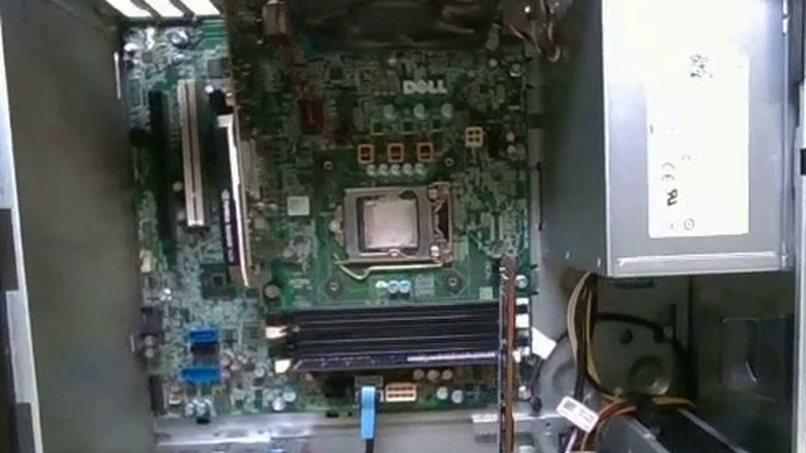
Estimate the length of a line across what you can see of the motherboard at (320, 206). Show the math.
Actual size ≈ 24.5 cm
Endpoints: (136, 216), (530, 196)
Size in pixels = √((530 − 136)² + (216 − 196)²) = 395 px
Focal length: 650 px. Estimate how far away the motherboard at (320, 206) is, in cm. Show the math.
Distance from the camera = focal length × actual size ÷ size in pixels = 650 × 24.5 ÷ 395 = 40.3 cm
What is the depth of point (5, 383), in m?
0.253
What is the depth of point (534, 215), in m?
0.418
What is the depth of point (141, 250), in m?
0.400
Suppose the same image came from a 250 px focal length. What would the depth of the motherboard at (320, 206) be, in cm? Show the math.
Distance from the camera = focal length × actual size ÷ size in pixels = 250 × 24.5 ÷ 395 = 15.5 cm
